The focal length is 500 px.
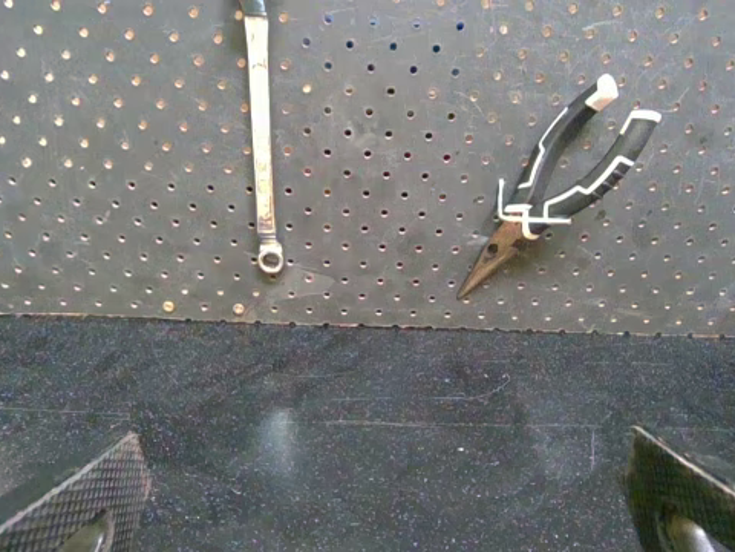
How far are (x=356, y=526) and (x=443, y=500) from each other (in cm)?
4.7

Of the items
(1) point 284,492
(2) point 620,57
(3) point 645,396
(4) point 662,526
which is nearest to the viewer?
(4) point 662,526

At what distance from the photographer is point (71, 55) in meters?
0.298

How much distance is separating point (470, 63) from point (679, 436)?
0.849ft

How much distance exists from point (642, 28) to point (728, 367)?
24.2 centimetres

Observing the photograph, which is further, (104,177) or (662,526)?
(104,177)

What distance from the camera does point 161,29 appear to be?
292 millimetres

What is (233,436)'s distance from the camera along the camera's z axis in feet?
0.934

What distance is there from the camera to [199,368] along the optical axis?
0.332 meters

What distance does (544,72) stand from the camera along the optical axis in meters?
0.302

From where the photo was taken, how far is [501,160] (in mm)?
325

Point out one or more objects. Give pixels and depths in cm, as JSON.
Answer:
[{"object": "pegboard", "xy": [75, 183], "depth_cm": 33.1}, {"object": "wrench", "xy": [261, 138], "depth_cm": 31.3}]

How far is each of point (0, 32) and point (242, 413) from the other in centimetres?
26.7

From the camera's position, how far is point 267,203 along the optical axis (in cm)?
33.0

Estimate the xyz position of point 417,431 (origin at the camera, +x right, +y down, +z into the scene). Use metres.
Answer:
(0.030, 0.092, 0.293)

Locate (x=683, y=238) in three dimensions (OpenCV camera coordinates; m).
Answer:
(0.225, -0.027, 0.349)

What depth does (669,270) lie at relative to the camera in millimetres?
360

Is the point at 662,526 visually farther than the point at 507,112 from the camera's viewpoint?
No
